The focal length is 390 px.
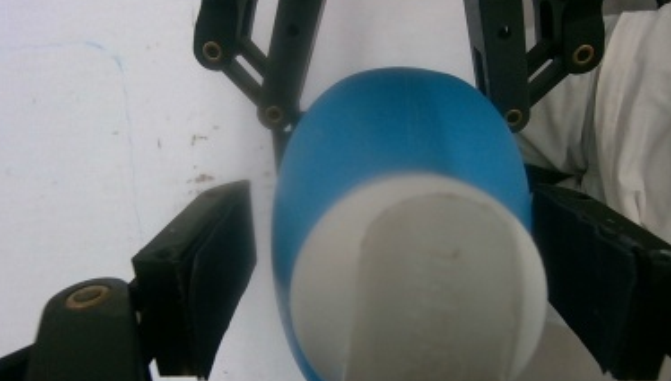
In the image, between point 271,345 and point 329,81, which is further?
point 271,345

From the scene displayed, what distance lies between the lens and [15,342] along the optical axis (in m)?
0.36

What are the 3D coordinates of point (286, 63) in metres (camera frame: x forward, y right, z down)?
(0.087, -0.011, -0.028)

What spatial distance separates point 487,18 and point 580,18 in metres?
0.02

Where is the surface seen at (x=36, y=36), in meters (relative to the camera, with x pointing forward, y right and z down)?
(0.331, -0.249, -0.128)

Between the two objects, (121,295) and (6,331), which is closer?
(121,295)

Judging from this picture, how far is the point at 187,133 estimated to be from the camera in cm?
32.8

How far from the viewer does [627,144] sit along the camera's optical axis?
366 millimetres

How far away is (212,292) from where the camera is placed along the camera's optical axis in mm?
92

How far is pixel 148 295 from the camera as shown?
0.08 metres

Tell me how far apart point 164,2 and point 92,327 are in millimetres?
320

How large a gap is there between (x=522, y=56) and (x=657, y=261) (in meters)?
0.05

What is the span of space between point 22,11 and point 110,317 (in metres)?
0.38

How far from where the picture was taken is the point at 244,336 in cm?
34.2

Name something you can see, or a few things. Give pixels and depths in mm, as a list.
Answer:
- white cap (420, 292): 36 mm

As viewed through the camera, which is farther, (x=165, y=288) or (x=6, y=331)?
(x=6, y=331)

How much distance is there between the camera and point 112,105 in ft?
1.09

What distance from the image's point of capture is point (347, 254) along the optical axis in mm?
38
